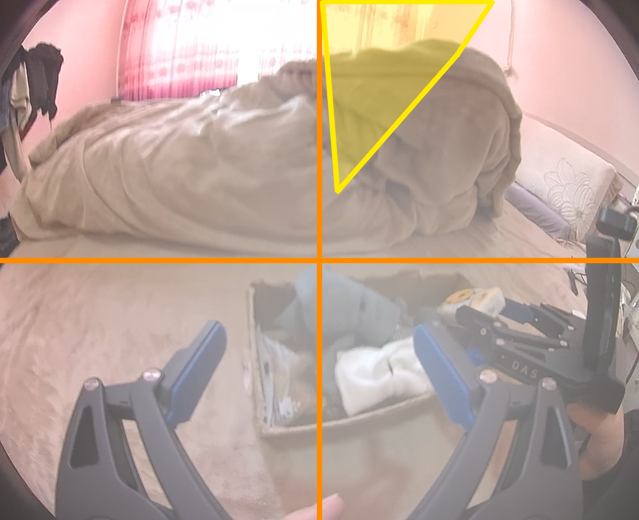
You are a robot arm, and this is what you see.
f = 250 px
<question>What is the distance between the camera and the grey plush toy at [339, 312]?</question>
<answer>18.0 cm</answer>
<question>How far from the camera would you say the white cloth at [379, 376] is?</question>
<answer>15.6 cm</answer>
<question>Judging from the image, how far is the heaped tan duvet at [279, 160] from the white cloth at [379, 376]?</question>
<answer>26.3 cm</answer>
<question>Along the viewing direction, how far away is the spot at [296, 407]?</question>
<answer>13.8 cm</answer>
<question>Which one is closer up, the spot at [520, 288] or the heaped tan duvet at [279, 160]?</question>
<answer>the heaped tan duvet at [279, 160]</answer>
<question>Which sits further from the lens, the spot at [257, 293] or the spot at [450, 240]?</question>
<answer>the spot at [450, 240]</answer>
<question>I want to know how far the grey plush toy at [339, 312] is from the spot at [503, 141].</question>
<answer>38.1 cm</answer>
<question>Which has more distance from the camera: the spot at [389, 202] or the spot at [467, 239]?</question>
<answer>the spot at [467, 239]</answer>
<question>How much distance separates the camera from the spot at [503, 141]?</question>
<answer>28.1 cm</answer>
